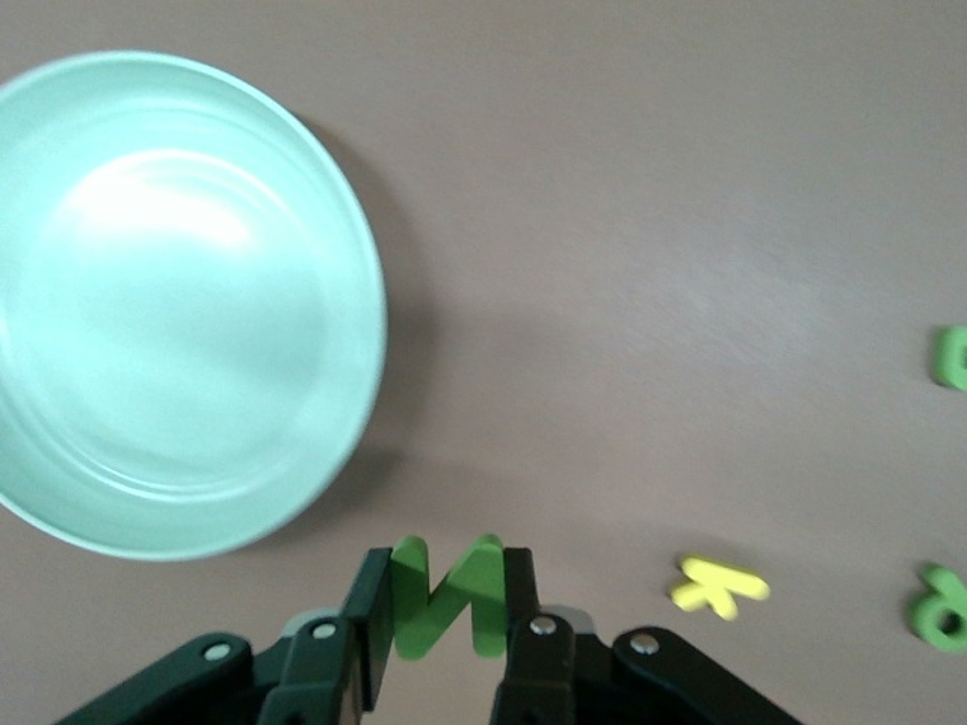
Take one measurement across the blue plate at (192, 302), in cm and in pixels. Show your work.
Actual size ≈ 19.0 cm
Opposite edges: (192, 61), (192, 556)
Size in the image = 556 − 61 = 495 px
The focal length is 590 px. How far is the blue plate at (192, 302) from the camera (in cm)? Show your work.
Distance from the camera = focal length × actual size ÷ size in the image = 590 × 19.0 ÷ 495 = 22.6 cm
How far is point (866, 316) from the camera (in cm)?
23.3
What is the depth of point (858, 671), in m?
0.247
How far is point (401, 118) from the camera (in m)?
0.238
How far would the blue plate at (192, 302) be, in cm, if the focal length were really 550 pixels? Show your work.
Distance from the camera = focal length × actual size ÷ size in the image = 550 × 19.0 ÷ 495 = 21.1 cm
